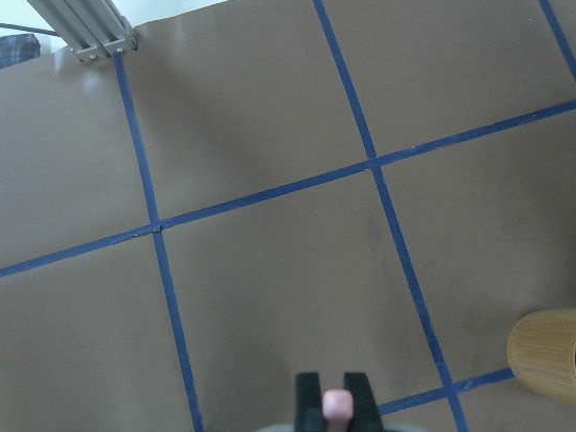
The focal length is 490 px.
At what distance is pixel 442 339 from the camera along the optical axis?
47.5 cm

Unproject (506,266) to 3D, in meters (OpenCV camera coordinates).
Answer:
(0.218, 0.050, 0.485)

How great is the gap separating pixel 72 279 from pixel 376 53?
1.345ft

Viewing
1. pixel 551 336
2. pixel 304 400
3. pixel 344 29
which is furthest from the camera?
pixel 344 29

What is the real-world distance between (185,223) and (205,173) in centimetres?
5.8

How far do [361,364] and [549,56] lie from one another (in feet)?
1.26

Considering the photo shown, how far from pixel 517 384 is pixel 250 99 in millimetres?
398

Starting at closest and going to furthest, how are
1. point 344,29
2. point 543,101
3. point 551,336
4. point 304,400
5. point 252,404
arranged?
point 304,400 → point 551,336 → point 252,404 → point 543,101 → point 344,29

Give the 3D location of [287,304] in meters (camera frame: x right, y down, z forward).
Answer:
(-0.001, 0.090, 0.496)

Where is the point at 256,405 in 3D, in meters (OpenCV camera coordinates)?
(-0.031, 0.185, 0.478)

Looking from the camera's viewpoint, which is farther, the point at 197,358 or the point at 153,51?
the point at 153,51

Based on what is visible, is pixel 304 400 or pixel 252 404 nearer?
pixel 304 400

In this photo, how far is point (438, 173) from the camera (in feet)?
1.68

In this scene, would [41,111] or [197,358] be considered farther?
[41,111]

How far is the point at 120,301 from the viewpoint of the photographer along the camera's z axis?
20.15 inches

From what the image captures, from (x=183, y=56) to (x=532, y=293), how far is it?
45.1 centimetres

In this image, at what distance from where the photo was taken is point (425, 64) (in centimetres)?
53.8

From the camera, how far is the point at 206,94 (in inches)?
21.78

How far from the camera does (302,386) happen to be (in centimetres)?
14.6

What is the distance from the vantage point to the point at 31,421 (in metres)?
0.49

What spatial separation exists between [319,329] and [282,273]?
0.07 meters

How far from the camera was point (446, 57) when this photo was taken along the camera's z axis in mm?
538

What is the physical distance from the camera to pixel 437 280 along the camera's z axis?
0.49 m
